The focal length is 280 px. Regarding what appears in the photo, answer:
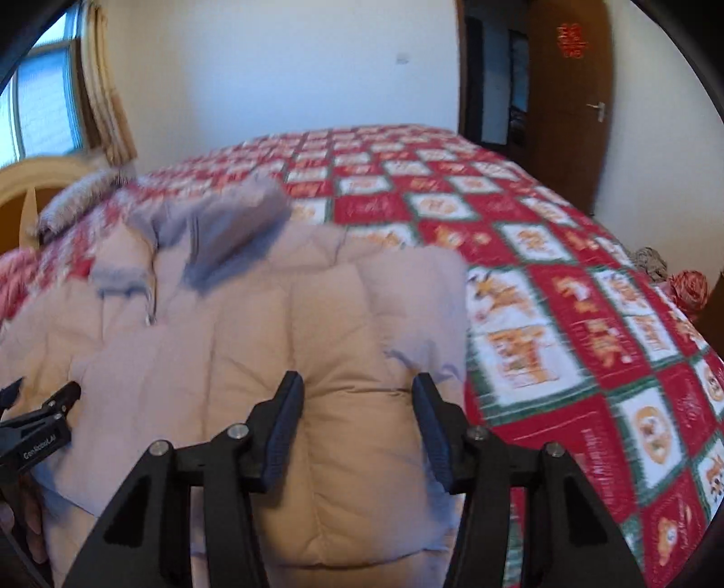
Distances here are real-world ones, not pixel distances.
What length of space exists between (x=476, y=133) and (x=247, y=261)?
13.133 ft

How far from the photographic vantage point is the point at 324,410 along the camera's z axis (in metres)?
0.112

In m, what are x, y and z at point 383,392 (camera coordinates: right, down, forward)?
(0.013, 0.035, 0.112)

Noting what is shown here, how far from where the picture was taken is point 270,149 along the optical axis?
2.551 ft

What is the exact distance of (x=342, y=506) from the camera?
3.24 inches

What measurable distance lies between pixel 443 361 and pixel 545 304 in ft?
0.496

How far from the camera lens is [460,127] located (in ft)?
5.689

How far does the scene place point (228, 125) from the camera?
1555 mm

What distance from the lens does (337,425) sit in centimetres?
10.6

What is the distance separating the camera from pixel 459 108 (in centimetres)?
161.6

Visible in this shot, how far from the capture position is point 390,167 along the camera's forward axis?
1.587 feet

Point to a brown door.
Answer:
[569,91]

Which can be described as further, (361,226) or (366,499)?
(361,226)

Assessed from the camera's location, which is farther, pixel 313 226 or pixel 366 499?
pixel 313 226

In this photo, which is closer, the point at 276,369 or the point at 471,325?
the point at 276,369

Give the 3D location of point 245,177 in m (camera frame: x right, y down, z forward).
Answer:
(-0.238, -0.292, 0.535)

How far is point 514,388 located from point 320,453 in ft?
0.421

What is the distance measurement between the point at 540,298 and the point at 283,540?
0.822 ft
